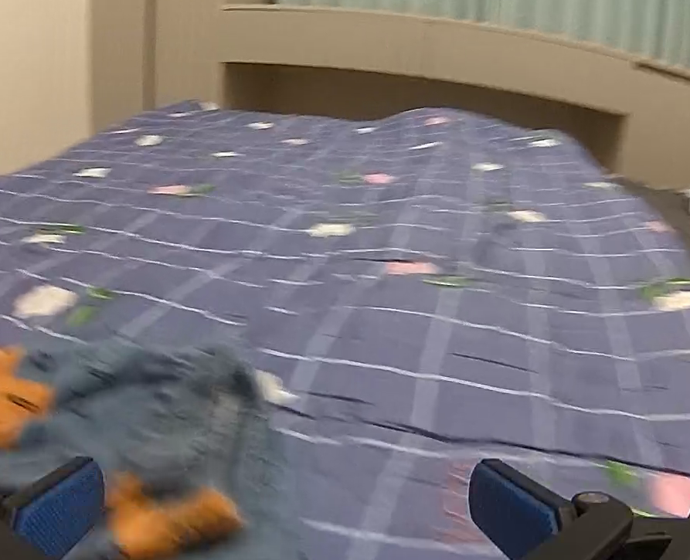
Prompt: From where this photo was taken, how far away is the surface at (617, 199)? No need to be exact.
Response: 0.73 meters.

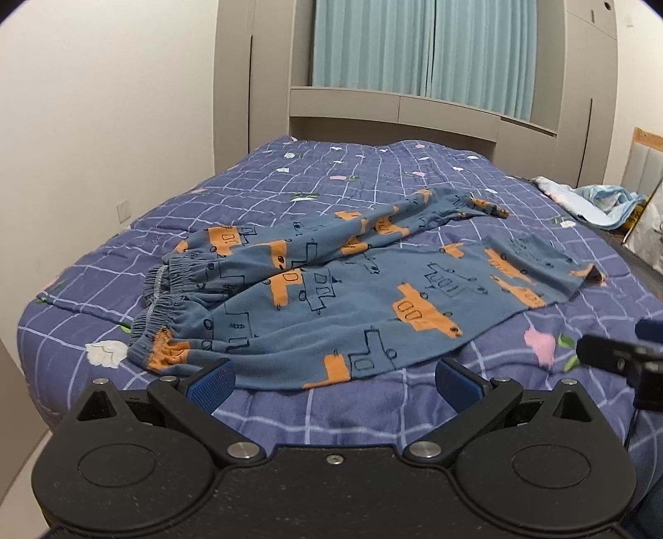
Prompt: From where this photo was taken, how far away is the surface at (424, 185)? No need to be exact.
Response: 0.76 meters.

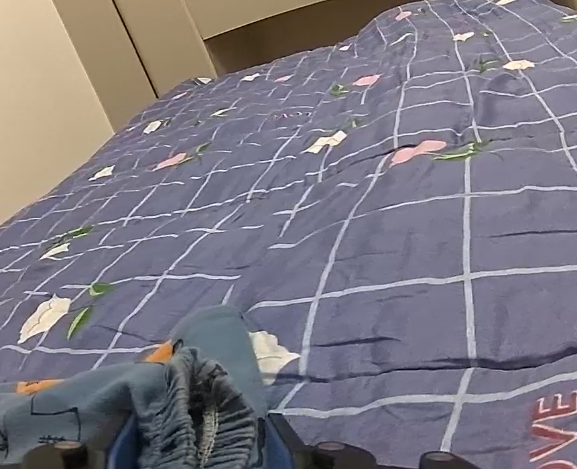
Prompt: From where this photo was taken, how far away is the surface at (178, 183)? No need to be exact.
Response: 0.51 meters.

